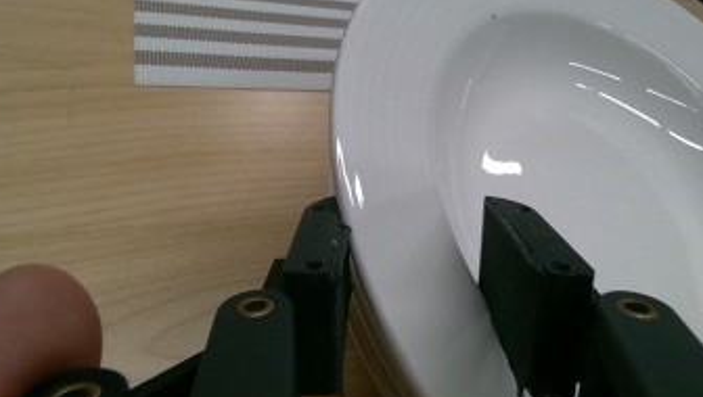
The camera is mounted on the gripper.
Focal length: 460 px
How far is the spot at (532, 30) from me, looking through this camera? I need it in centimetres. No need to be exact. Maybe 17 cm.
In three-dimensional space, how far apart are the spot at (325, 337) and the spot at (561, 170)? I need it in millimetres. I'd say 125 mm.
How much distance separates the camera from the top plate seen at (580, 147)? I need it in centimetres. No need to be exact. About 17 cm from the camera.
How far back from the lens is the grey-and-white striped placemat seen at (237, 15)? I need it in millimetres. Depth: 257 mm.
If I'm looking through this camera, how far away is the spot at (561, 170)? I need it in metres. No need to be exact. Somewhere near 0.16 m.
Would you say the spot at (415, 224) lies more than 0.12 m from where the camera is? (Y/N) N.
